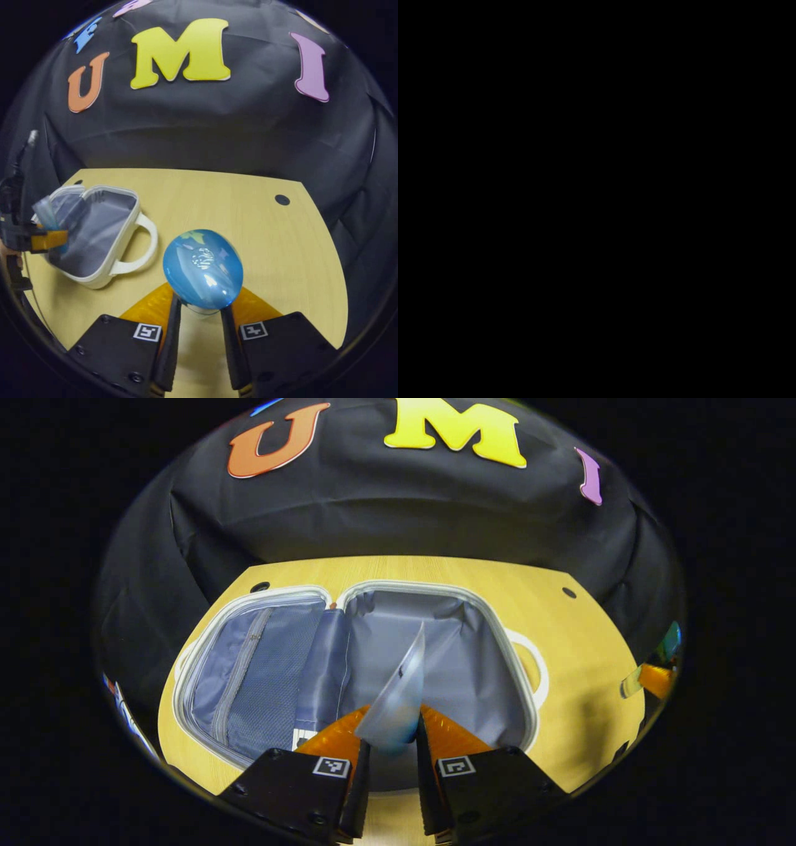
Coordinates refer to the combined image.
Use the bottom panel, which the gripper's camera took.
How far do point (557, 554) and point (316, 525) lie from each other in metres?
0.69

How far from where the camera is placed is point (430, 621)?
296 mm

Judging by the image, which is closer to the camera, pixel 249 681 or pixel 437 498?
pixel 249 681

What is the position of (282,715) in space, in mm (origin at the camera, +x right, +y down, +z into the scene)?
(-109, 100, 146)

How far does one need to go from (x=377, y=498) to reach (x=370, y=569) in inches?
7.44

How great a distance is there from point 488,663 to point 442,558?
1.181 feet

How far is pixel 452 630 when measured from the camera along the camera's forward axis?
0.29m

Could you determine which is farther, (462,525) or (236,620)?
(462,525)

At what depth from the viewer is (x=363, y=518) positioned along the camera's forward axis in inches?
15.18

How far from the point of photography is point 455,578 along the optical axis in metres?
0.42

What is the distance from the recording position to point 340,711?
6.60 inches

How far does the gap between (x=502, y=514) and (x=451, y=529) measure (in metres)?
0.14

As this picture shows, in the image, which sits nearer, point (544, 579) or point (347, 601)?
point (347, 601)

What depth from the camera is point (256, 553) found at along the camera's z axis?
419 millimetres

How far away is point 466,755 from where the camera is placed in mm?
70

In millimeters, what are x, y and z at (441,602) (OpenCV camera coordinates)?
(65, -37, 280)

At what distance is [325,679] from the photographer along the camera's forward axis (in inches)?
6.27
